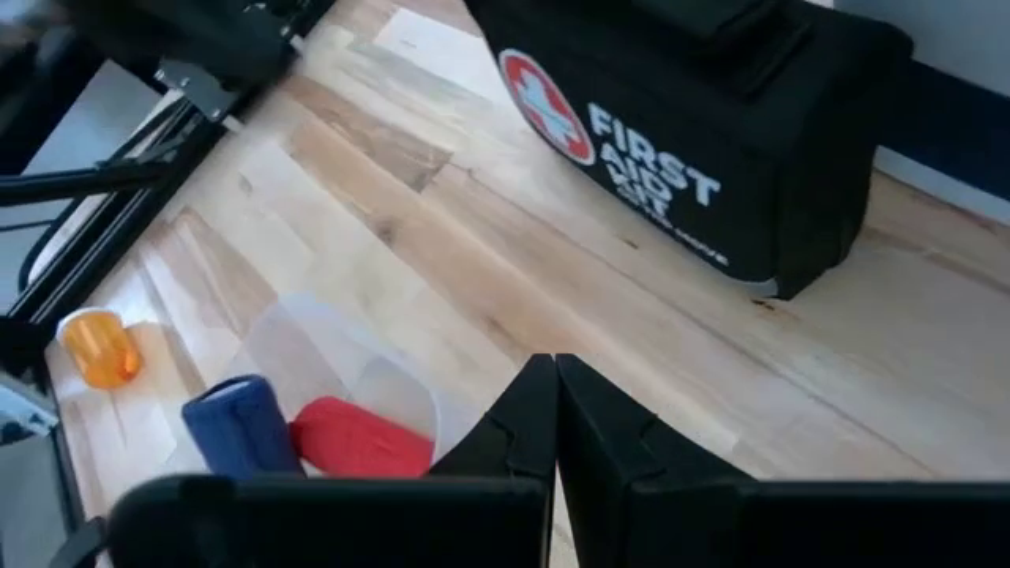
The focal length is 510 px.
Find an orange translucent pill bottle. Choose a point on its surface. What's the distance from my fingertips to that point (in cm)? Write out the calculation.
Where the fingertips would meet: at (556, 373), depth: about 10.9 cm
Orange translucent pill bottle: at (92, 336), depth: about 43.5 cm
Ahead = object depth - fingertip depth = 43.5 - 10.9 = 32.6 cm
Right of the fingertips: about -36.6 cm
Down from the fingertips: about 2.5 cm
Total distance = sqrt(ahead^2 + right^2 + down^2) = sqrt(32.6^2 + (-36.6)^2 + 2.5^2) = 49.1 cm
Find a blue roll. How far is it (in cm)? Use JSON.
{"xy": [232, 418], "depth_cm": 24.7}
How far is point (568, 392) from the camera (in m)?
0.085
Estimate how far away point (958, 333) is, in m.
0.209
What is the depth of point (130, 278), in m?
0.510
